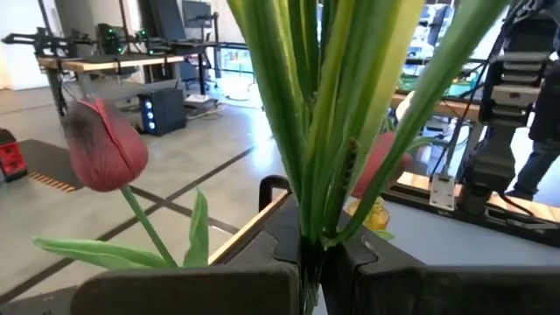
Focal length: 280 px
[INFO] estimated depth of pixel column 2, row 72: 407.0 centimeters
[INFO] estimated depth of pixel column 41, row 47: 290.8 centimeters
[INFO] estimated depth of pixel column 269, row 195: 69.3 centimeters
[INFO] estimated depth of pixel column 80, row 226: 185.5 centimeters
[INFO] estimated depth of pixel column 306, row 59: 7.7 centimeters
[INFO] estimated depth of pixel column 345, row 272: 6.4 centimeters
